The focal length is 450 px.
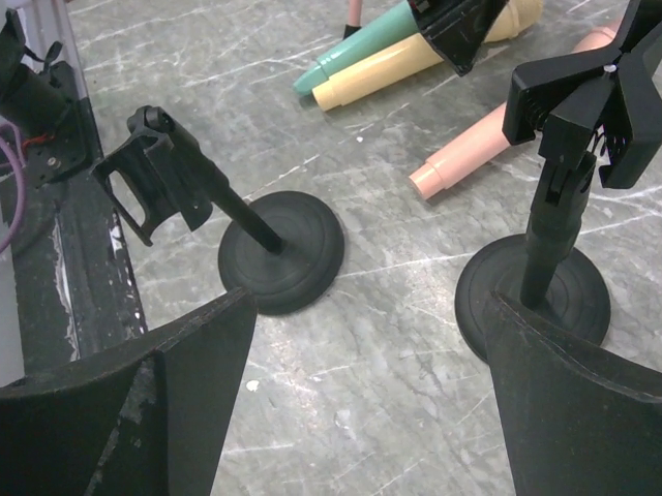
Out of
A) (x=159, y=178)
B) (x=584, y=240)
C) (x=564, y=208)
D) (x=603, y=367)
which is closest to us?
(x=603, y=367)

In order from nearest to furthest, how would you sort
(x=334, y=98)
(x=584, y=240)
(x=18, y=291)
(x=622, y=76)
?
(x=622, y=76), (x=584, y=240), (x=334, y=98), (x=18, y=291)

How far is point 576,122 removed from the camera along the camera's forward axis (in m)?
0.129

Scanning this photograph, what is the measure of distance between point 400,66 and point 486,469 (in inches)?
13.99

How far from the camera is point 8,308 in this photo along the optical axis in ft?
1.580

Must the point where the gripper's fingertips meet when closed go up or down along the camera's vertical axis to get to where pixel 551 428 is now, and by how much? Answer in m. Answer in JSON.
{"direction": "down", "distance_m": 0.018}

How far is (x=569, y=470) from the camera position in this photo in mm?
76

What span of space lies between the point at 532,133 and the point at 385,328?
0.226 metres

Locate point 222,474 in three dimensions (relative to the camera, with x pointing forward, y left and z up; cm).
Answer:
(34.7, 8.0, -17.1)

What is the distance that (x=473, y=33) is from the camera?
35.3 centimetres

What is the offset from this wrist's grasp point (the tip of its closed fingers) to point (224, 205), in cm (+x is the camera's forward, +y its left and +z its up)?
(15.4, 8.0, 4.6)

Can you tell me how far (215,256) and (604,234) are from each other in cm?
33.7

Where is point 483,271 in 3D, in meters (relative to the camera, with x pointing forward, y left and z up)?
(0.332, -0.117, -0.018)

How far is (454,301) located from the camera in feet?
1.113

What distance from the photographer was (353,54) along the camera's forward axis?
0.453 meters

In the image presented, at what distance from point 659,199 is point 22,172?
0.659 m

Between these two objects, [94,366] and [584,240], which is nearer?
[94,366]

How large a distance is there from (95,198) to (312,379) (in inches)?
12.94

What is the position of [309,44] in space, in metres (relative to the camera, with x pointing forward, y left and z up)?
(0.517, 0.023, 0.233)

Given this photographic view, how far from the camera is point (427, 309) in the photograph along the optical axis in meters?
0.348

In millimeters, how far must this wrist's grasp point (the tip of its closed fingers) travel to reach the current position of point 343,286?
230

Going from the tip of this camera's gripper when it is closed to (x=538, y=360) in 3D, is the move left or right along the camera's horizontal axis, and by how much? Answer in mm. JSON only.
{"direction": "right", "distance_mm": 33}

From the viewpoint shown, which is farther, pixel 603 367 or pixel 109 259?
pixel 109 259

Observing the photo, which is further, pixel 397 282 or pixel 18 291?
pixel 18 291

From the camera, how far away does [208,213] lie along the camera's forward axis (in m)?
0.246

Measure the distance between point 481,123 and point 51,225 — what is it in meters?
0.457

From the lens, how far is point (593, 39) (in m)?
0.352
